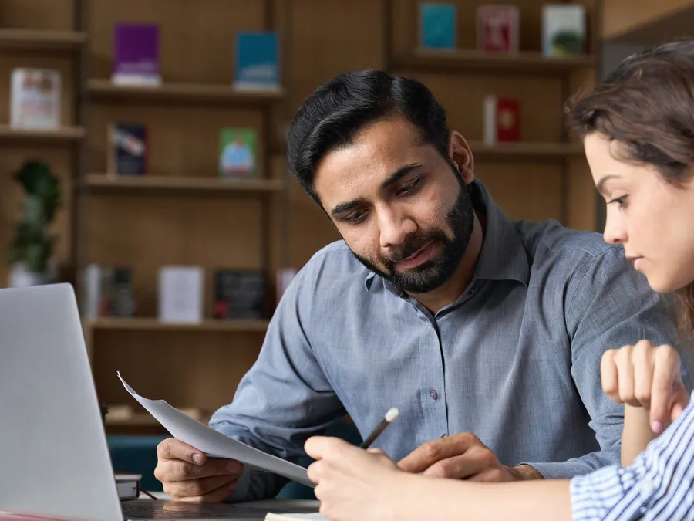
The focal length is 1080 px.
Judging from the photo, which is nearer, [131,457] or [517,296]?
[517,296]

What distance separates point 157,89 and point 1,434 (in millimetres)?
3613

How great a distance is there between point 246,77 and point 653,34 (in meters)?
1.80

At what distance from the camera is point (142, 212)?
196 inches

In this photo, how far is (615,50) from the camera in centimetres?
494

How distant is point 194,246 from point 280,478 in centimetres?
340

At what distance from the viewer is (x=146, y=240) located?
4985 mm

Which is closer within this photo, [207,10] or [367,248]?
[367,248]

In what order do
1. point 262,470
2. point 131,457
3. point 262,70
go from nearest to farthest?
point 262,470, point 131,457, point 262,70

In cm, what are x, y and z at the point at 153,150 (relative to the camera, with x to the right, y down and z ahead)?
(-89, -51, 500)

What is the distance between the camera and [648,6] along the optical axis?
176 inches

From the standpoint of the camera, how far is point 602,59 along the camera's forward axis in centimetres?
493

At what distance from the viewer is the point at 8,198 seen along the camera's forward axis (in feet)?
16.2

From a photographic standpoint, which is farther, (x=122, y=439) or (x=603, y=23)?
(x=603, y=23)

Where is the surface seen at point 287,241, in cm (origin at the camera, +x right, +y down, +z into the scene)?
(-28, -9, 505)

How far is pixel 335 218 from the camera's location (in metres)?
1.71

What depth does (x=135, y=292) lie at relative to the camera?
499cm

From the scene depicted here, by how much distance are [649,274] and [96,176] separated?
403 centimetres

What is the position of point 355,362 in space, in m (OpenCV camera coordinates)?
(0.02, 0.17, 1.82)

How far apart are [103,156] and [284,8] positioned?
109 cm

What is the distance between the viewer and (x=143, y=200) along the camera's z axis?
4990mm

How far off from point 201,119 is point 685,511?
4.34m

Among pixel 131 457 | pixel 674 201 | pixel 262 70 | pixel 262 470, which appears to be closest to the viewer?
pixel 674 201
